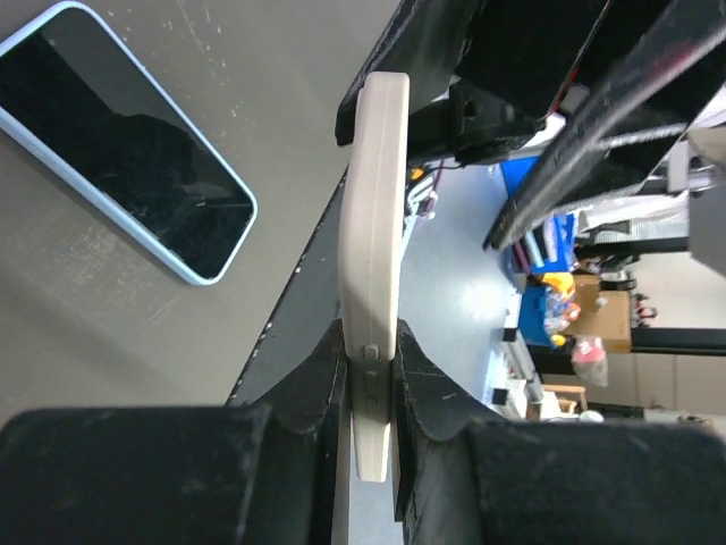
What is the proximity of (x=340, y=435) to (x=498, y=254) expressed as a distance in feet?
2.653

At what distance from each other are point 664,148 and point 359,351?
0.126 m

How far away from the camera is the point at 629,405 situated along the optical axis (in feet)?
13.625

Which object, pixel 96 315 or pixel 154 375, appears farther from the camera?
pixel 154 375

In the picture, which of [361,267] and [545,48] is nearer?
[361,267]

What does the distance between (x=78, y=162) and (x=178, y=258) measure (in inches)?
2.74

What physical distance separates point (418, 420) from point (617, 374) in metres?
4.784

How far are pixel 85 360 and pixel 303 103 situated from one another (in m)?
0.258

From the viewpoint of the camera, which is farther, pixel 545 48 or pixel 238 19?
pixel 238 19

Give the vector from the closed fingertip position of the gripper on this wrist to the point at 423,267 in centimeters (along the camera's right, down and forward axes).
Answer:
(6.8, -2.7, 41.3)

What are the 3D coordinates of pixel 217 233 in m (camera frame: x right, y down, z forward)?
(-0.096, -0.025, 0.280)

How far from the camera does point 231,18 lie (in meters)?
0.312

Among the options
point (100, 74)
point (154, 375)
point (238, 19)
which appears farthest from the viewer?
point (238, 19)

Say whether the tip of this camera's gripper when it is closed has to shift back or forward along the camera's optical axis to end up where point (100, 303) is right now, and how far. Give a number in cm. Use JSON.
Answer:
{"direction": "forward", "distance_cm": 7.8}

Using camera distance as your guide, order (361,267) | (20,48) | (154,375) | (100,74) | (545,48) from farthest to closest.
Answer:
(154,375) → (100,74) → (20,48) → (545,48) → (361,267)

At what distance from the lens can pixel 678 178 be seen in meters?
0.868

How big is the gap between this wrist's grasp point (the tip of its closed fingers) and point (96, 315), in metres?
0.160

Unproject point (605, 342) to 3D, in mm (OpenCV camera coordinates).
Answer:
(2084, 608, 3879)

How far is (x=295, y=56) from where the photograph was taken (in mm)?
369

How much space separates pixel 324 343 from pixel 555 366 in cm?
431.7

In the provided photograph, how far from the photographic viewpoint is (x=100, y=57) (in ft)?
0.723

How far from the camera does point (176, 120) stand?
25.7cm

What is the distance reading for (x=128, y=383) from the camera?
239 millimetres

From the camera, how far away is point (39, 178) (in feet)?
0.677

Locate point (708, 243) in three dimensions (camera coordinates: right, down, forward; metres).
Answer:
(0.714, -0.062, 0.921)

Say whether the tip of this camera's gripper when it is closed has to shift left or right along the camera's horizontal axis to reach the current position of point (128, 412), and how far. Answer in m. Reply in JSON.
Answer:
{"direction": "left", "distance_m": 0.020}

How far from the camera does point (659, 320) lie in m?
4.167
